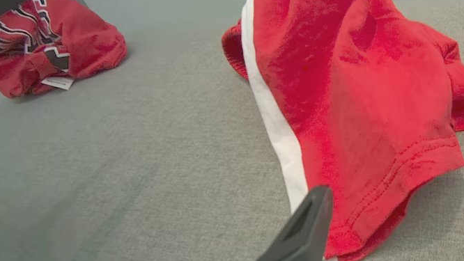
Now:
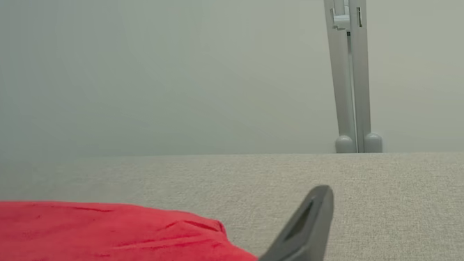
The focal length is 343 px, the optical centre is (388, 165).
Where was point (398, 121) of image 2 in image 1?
out of view
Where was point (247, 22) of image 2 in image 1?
out of view
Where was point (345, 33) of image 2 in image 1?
out of view
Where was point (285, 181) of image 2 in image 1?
[437, 12]
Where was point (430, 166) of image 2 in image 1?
out of view
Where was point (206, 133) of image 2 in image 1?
hidden
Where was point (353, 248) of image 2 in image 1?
out of view
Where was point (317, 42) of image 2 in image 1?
out of view
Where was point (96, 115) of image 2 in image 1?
out of view
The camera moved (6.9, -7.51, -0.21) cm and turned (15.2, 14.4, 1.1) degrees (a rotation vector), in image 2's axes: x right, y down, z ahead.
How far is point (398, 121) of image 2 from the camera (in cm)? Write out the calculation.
In image 1: out of view, so can't triangulate
Depth: about 71.3 cm
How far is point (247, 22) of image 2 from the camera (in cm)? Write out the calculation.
In image 1: out of view, so can't triangulate
Depth: about 60.5 cm
